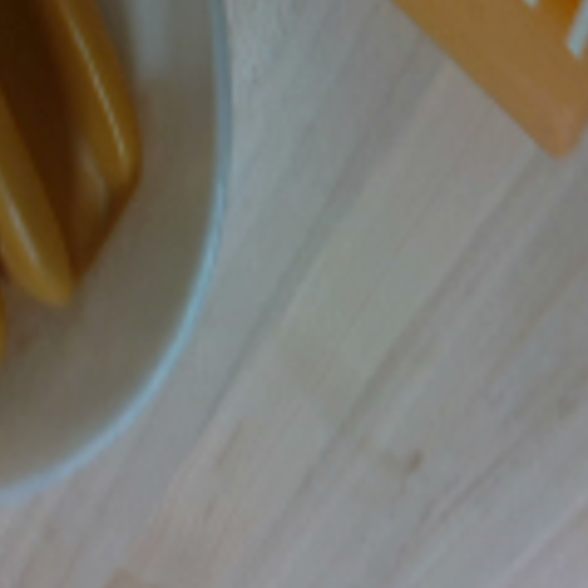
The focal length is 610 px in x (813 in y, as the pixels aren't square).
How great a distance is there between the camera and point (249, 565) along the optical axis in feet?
0.68

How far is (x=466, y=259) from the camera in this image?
0.17m

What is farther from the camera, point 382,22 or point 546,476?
point 546,476

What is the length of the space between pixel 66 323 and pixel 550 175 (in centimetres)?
12.3

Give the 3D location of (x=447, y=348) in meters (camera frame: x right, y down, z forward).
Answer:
(0.045, 0.012, 0.182)

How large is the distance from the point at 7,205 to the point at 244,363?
0.248ft

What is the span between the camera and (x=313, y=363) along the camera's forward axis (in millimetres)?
178

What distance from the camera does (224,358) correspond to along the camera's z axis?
0.569 feet

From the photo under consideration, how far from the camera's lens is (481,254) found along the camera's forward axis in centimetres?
17.0

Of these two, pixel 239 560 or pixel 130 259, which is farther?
pixel 239 560

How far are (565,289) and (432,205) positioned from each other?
0.154ft

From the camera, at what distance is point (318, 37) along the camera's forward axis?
0.464ft

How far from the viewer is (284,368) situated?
7.00 inches

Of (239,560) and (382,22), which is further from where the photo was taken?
(239,560)

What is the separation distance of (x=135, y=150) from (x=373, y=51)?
0.06 metres

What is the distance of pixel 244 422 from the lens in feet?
0.60

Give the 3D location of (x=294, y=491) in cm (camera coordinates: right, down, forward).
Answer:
(0.0, 4.8, 19.7)

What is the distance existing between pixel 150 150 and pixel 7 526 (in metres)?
0.11

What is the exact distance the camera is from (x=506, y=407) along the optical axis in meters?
0.19

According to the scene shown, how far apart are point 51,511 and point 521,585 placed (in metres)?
0.16

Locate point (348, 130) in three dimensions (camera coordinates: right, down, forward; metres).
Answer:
(0.013, -0.030, 0.152)
